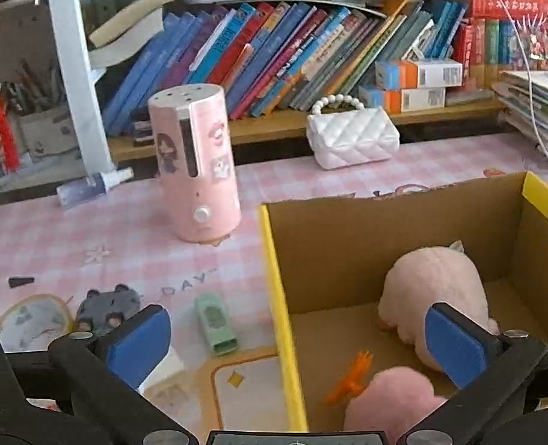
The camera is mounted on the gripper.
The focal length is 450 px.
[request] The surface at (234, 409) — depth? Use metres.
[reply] 0.319 metres
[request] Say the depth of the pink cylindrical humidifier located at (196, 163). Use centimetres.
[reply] 45.6 centimetres
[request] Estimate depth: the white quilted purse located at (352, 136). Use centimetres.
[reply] 62.3 centimetres
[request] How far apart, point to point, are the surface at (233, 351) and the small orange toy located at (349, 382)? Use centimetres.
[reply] 11.8 centimetres
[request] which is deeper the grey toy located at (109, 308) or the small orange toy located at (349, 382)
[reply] the grey toy
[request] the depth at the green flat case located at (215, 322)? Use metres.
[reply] 0.374 metres
